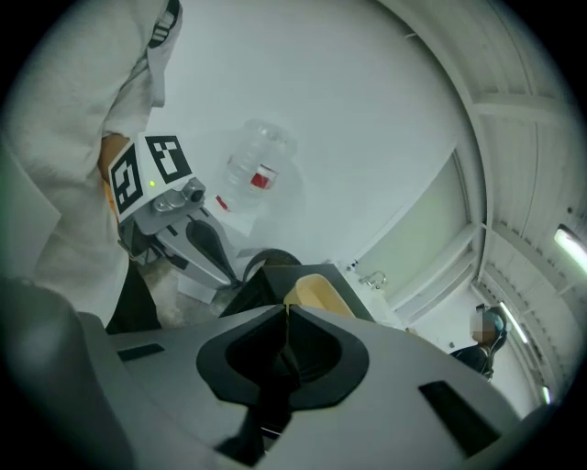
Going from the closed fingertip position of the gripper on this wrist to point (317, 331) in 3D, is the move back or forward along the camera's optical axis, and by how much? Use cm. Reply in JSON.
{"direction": "back", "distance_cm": 3.2}

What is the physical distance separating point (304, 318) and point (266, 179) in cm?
61.4

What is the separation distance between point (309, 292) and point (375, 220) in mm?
1002

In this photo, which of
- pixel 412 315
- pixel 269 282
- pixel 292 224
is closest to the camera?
pixel 269 282

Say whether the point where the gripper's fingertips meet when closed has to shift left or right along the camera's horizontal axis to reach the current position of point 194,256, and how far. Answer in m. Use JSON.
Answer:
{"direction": "left", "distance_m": 0.096}

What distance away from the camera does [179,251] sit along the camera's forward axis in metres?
0.113

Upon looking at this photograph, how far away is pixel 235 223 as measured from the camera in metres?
0.670

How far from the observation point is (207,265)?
13.7cm

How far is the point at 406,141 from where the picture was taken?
69.3cm

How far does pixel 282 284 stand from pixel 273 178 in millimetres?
517

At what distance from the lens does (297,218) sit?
3.194 ft

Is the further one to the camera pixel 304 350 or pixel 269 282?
pixel 269 282

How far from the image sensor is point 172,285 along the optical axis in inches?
34.95

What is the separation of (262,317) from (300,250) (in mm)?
1052

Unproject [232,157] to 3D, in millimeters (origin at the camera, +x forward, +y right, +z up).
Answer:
(555, -274, 362)

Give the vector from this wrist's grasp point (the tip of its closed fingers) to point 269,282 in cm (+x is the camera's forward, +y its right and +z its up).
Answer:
(14.1, -3.6, -3.3)

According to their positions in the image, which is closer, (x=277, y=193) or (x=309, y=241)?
(x=277, y=193)

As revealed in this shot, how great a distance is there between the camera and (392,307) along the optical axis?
1934mm

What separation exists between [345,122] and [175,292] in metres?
1.700

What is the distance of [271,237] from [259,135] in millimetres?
696

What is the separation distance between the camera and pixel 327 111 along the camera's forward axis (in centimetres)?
62.2

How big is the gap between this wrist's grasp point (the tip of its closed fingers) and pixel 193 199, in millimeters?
150

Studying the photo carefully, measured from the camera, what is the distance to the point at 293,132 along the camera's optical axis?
68.3 cm

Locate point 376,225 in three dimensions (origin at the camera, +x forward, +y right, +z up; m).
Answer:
(1.045, 0.700, 0.091)

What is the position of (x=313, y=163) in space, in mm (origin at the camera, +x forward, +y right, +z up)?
(785, 128, 444)

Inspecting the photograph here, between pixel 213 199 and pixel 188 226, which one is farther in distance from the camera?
pixel 213 199

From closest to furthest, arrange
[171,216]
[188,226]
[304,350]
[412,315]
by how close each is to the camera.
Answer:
1. [304,350]
2. [171,216]
3. [188,226]
4. [412,315]
